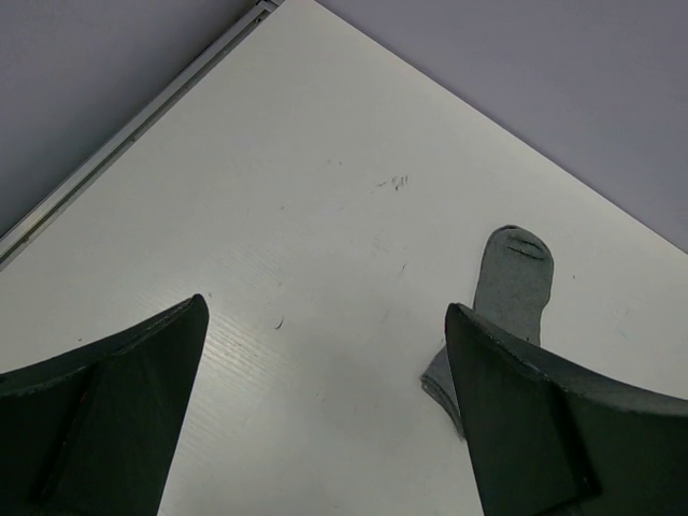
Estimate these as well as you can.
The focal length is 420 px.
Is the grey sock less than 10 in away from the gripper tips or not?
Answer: nope
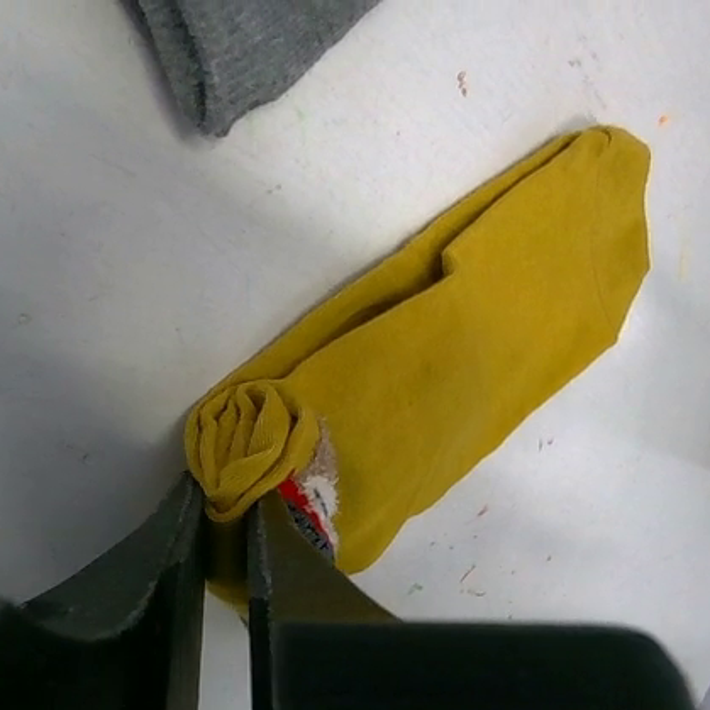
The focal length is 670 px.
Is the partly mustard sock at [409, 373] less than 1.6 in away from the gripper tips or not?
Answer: nope
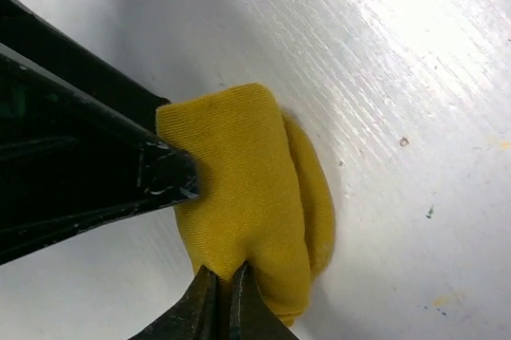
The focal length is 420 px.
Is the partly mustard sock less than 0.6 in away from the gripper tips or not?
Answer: nope
